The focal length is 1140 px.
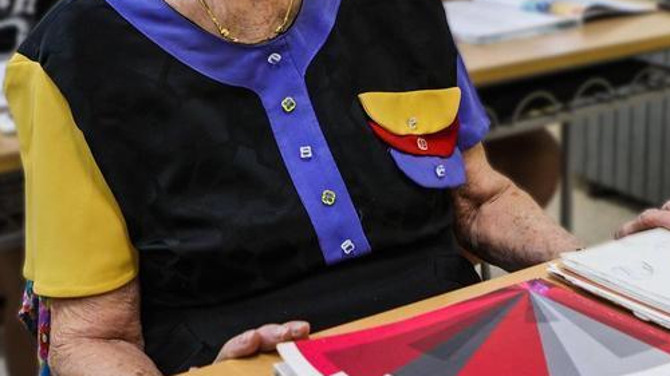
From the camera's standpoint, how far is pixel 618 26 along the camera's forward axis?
2.32 metres

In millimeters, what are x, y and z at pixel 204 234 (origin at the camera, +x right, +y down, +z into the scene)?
(-131, 47, 1169)

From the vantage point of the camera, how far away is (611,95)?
2372 millimetres

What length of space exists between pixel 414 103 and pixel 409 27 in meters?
0.09

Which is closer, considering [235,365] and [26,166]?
[235,365]

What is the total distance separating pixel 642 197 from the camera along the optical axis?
348cm

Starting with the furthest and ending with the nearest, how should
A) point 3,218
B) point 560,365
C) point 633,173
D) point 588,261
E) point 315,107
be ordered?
1. point 633,173
2. point 3,218
3. point 315,107
4. point 588,261
5. point 560,365

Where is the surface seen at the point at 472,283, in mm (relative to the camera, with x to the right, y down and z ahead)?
(154, 106, 1270)

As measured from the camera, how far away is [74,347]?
114 cm

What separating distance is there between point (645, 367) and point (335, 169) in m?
0.47

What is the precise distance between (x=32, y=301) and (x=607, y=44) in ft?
4.37

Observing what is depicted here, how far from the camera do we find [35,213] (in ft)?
3.80

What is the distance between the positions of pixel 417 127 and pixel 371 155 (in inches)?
3.2

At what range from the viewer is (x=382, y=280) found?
1233 millimetres

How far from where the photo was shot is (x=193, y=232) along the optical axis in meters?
1.17

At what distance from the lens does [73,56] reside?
3.78 ft

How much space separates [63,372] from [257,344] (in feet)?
0.90

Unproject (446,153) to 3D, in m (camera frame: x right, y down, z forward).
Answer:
(0.13, -0.04, 1.31)

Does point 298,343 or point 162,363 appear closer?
point 298,343

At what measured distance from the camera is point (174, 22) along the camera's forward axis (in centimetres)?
119

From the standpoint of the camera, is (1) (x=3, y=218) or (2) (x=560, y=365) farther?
(1) (x=3, y=218)

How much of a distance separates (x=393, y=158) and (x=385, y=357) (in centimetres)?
40

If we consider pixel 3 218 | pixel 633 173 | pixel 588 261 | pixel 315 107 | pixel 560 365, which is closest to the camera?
pixel 560 365
